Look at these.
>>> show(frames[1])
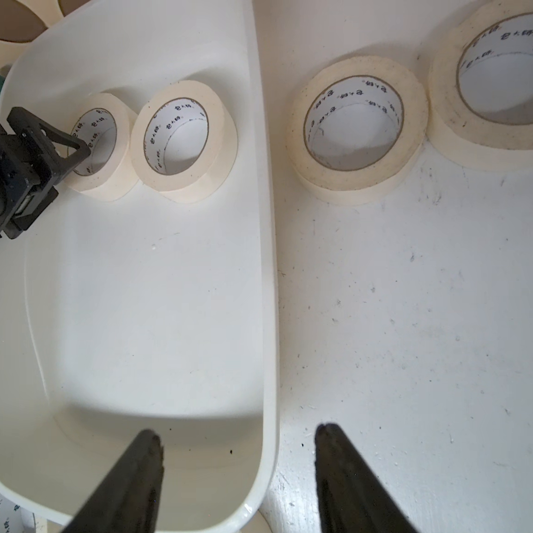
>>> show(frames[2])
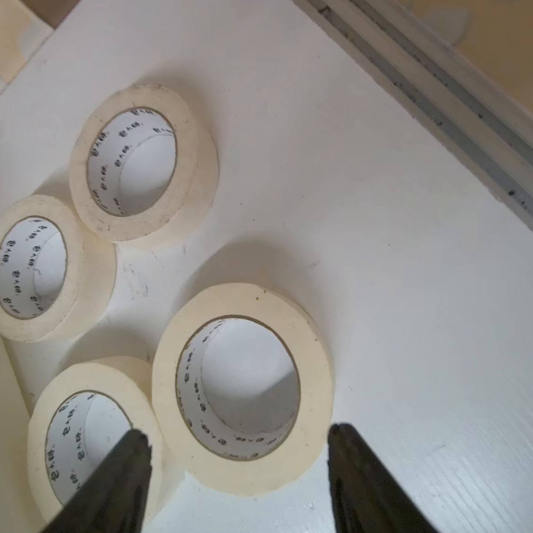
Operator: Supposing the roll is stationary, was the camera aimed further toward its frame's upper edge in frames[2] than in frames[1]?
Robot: yes
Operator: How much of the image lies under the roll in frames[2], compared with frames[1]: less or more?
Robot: less
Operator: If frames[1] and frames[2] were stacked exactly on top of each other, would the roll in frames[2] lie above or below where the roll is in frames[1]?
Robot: below
